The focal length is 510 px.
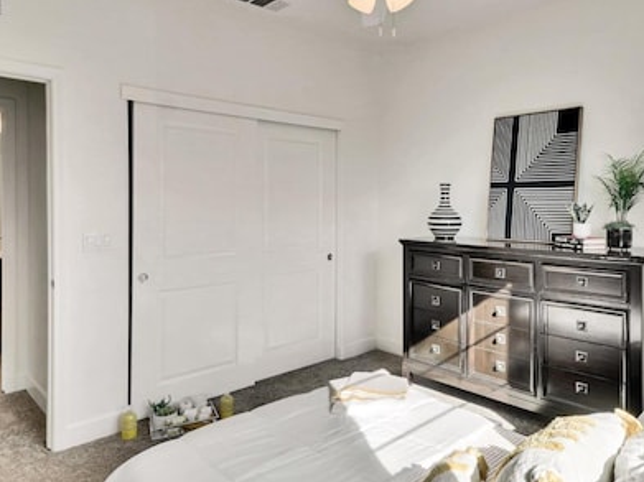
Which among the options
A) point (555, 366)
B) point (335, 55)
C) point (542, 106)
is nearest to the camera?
point (555, 366)

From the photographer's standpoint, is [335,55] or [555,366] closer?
[555,366]

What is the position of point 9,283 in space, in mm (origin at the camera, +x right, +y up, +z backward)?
(-2300, -311, -3837)

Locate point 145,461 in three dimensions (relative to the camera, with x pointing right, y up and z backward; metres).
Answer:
(-0.57, -0.72, -1.69)

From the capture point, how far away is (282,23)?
381 centimetres

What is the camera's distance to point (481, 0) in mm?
3310

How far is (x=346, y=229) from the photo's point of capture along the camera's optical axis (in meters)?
4.45

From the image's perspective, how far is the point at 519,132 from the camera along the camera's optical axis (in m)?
3.55

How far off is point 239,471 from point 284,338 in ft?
8.36

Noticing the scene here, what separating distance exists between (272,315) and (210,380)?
0.70 m

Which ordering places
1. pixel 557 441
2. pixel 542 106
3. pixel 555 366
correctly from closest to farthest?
pixel 557 441, pixel 555 366, pixel 542 106

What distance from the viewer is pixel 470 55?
3.87 metres

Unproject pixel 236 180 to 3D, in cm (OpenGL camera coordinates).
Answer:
(-62, 45, -370)

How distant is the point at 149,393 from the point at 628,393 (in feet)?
9.28

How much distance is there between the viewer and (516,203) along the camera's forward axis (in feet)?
11.7

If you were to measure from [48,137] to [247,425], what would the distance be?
80.1 inches

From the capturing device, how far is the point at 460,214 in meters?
3.97

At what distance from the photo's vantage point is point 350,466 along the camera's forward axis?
163 centimetres

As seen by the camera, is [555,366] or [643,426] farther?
[555,366]

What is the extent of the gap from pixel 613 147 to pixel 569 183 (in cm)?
34

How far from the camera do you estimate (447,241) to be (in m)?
3.56

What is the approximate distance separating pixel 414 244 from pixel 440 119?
117 cm

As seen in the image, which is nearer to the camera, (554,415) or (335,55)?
(554,415)
